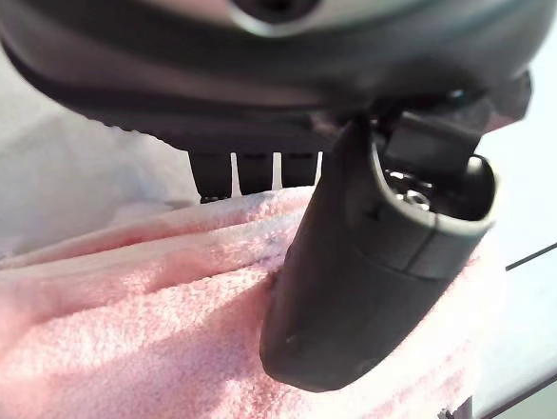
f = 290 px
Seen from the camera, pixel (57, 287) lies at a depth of 10.0 cm.
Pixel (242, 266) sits 10.7 cm from the camera.
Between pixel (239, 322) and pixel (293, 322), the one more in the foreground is pixel (293, 322).
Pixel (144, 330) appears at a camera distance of 9.5 cm.
